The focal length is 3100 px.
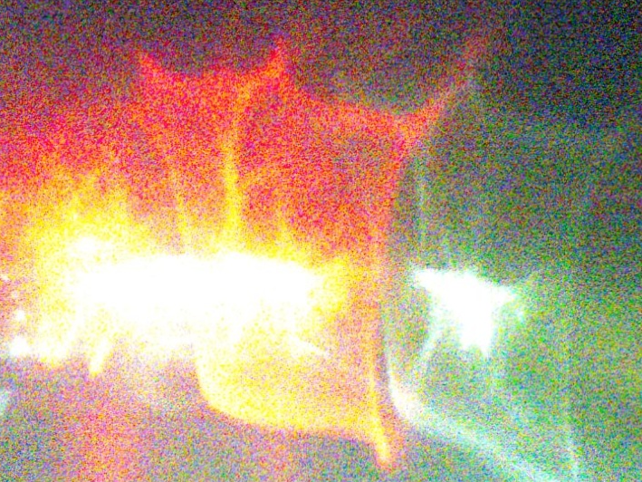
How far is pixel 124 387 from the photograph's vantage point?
27772mm

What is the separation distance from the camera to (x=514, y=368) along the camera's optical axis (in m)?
30.2

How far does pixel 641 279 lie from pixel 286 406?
31.4 feet

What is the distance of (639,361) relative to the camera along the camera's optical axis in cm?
2839

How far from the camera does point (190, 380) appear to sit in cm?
2776

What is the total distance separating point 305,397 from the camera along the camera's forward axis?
27.9 metres

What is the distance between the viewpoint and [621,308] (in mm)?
32259

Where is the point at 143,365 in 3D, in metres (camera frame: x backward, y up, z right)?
(-27.81, -1.11, -1.59)

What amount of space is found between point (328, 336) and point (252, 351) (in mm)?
703

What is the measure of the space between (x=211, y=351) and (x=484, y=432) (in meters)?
5.54

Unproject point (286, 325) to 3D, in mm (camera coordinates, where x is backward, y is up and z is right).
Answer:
(-27970, -759, -308)

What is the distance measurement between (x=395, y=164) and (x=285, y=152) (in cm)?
3512

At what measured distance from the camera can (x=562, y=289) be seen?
37.2 m

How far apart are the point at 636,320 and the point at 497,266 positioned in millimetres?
1561

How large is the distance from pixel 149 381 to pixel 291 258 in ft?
5.52

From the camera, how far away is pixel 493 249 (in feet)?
99.3

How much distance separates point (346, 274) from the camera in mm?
27913

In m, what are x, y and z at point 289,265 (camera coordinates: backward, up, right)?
(-27.93, -0.22, -0.28)
